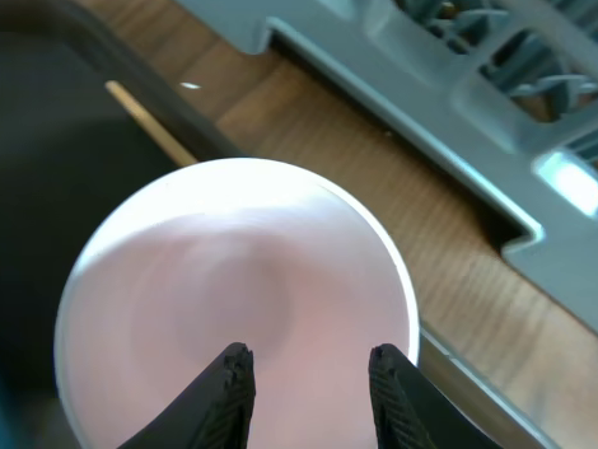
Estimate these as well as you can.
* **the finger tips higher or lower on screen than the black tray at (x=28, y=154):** lower
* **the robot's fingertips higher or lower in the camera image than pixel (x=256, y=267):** lower
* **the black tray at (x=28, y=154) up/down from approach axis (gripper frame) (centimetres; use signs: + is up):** +2.4
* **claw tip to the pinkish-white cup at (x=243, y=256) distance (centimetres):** 6.1
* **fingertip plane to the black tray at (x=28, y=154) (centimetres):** 8.9
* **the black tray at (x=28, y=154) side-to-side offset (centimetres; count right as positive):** -11.3
